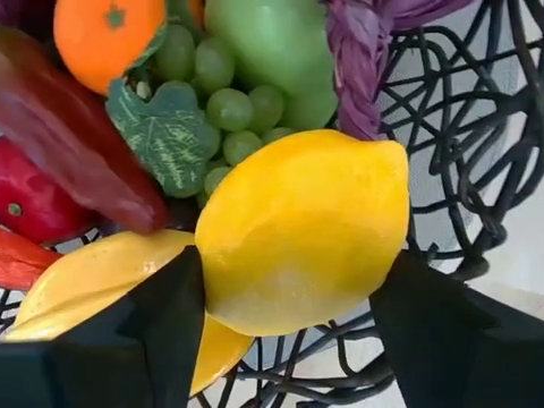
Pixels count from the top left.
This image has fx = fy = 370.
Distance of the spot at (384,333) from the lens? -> 8.9 centimeters
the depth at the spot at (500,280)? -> 22.8 centimeters
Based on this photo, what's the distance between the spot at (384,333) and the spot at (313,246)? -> 2.7 centimeters
